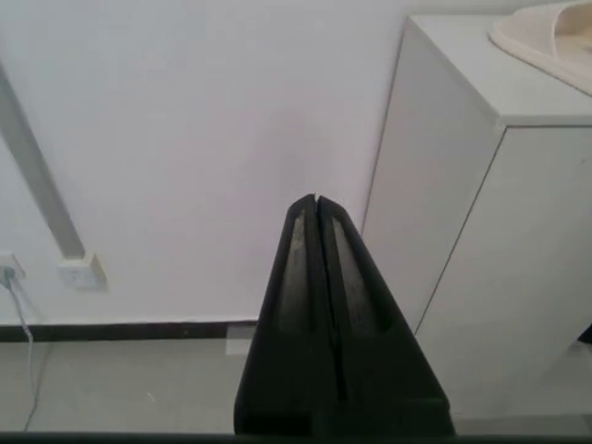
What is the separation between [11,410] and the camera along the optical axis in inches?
27.81

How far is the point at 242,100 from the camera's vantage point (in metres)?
0.507

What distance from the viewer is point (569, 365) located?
2.359 ft

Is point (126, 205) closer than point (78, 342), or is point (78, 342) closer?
point (126, 205)

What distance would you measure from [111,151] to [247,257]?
274mm

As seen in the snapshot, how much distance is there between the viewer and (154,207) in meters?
0.600

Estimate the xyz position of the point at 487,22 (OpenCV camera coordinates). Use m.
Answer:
(0.199, -0.207, 0.423)

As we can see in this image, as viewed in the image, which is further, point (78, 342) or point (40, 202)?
point (78, 342)

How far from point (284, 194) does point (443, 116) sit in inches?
11.39

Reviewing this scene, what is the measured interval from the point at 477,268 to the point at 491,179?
10.5 centimetres

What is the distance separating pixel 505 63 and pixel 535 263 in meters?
0.183

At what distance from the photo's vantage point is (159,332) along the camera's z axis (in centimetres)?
79.5

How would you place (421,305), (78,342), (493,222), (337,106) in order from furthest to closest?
(78,342), (337,106), (421,305), (493,222)

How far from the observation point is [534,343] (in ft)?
1.607

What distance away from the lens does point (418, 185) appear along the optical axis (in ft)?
1.395

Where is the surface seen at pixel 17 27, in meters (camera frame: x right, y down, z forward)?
(-0.308, -0.215, 0.431)

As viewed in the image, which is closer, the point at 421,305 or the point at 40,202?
the point at 421,305

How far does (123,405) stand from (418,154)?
26.85 inches

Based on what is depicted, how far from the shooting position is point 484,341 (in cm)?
47.2

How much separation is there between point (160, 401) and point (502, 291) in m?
0.630

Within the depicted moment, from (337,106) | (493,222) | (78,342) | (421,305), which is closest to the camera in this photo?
(493,222)

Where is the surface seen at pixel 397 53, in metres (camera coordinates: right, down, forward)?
(0.121, -0.201, 0.485)

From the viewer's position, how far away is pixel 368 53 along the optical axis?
0.484 m
